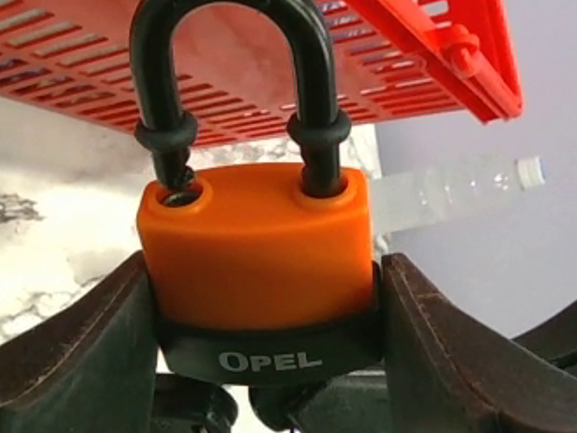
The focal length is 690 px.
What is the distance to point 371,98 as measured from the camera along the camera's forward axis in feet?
1.275

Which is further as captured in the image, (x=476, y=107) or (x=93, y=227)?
(x=93, y=227)

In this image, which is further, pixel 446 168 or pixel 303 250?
pixel 446 168

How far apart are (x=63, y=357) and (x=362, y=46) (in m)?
0.246

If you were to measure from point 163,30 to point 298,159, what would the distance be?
0.584 m

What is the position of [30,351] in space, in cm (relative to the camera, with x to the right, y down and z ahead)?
(-3.5, 1.8, 9.3)

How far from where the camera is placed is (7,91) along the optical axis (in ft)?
1.185

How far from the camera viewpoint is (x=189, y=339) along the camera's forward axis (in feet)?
0.431

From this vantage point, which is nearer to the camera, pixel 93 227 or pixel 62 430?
pixel 62 430

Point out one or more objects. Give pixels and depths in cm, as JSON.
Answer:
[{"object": "key", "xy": [198, 412], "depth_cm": 14.9}, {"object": "padlock", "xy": [257, 247], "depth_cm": 11.9}]

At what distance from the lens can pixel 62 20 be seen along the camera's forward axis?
0.894 ft

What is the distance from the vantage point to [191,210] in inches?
4.84

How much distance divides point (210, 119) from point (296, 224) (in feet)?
1.055

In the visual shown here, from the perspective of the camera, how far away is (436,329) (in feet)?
0.326

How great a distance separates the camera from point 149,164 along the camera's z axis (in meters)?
0.478

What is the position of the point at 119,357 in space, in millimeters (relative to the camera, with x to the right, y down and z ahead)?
(-27, 22, 110)

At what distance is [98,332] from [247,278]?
30 mm

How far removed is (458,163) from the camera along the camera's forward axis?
717mm
